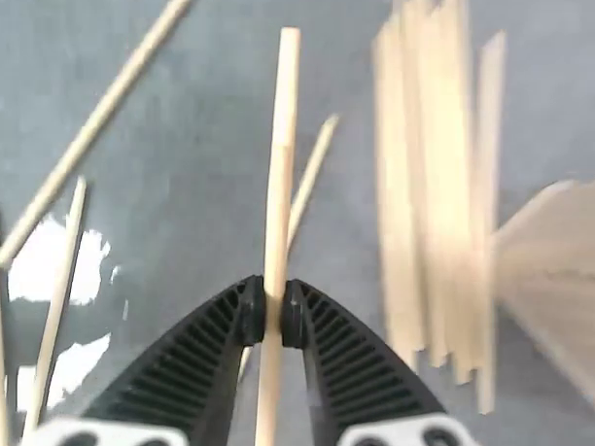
Tell me the distance from the viewpoint to the spot at pixel column 351, row 372.
(A) 9.4 centimetres (B) 13.9 centimetres (C) 20.6 centimetres (D) 6.3 centimetres
A

Tell me how far into the scene the spot at pixel column 364, row 295 sits, measured from the camera.
(A) 47.6 centimetres (B) 22.9 centimetres (C) 98.9 centimetres
B

How far from the spot at pixel column 494, row 410 is the spot at pixel column 364, row 295?
(A) 6.0 centimetres (B) 9.0 centimetres (C) 13.2 centimetres (D) 19.6 centimetres
B

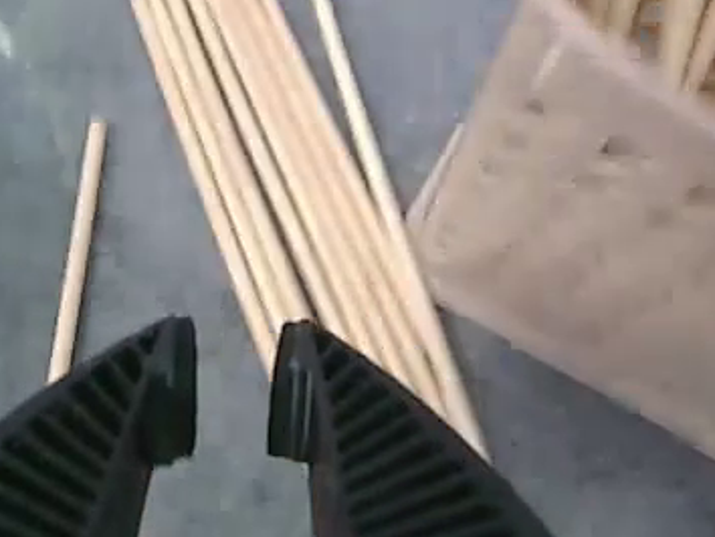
Tell me the distance from the viewpoint to the spot at pixel column 657, row 178.
(A) 16.0 centimetres (B) 9.3 centimetres (C) 5.3 centimetres
A

Tell me how far into the scene the spot at pixel column 443, row 136 sits, measured from the camera.
(A) 14.7 centimetres (B) 30.6 centimetres (C) 7.1 centimetres (D) 3.4 centimetres
B

How far from the spot at pixel column 639, row 467 is the spot at pixel column 625, row 352?
(A) 9.5 centimetres (B) 19.9 centimetres (C) 41.7 centimetres (D) 4.6 centimetres
D

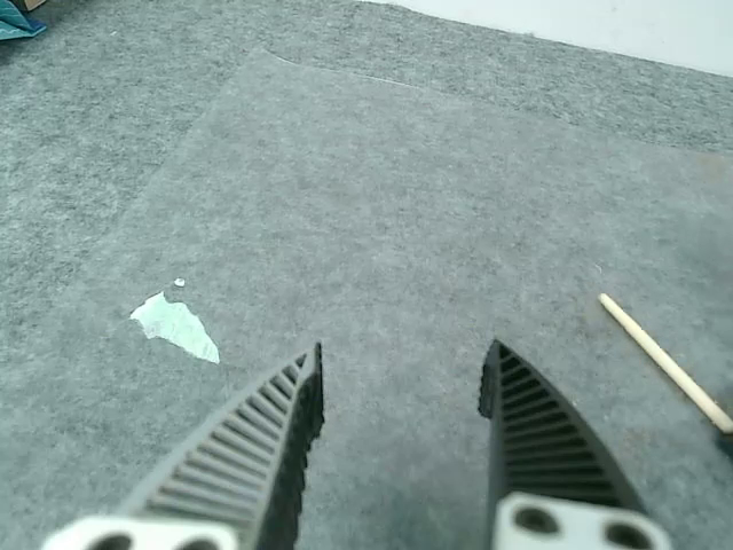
Tell me the distance from the viewpoint to the spot at pixel column 16, row 416.
(A) 19.4 centimetres (B) 33.4 centimetres
A

Tell me how far into the scene the spot at pixel column 244, row 262 sits, measured from the camera.
(A) 24.6 centimetres (B) 12.3 centimetres
A

How far from the spot at pixel column 204, row 187 is the spot at pixel column 244, row 262?
(A) 2.1 centimetres (B) 5.7 centimetres (C) 1.3 centimetres (D) 3.5 centimetres
B

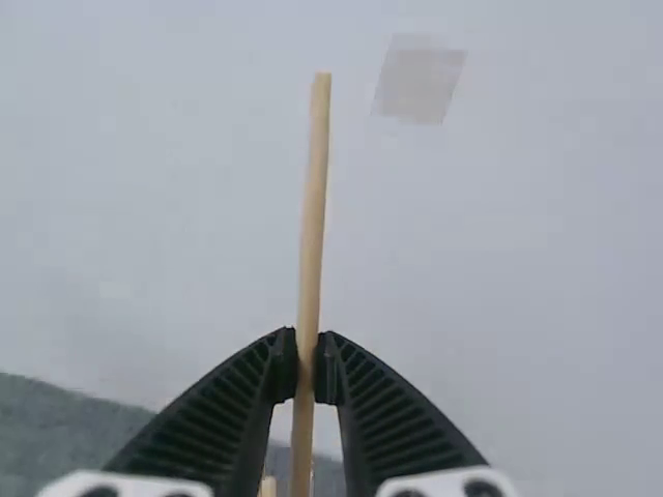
Tell me the distance from the viewpoint to the spot at pixel column 194, row 129.
(A) 18.8 centimetres (B) 40.5 centimetres (C) 8.7 centimetres
B

Tell me how far into the scene the spot at pixel column 420, row 221 sits, measured from the camera.
(A) 40.0 centimetres (B) 60.3 centimetres
A

How far from the spot at pixel column 194, row 129 is the spot at pixel column 420, row 221?
(A) 3.7 centimetres (B) 21.0 centimetres (C) 6.6 centimetres (D) 11.8 centimetres
B

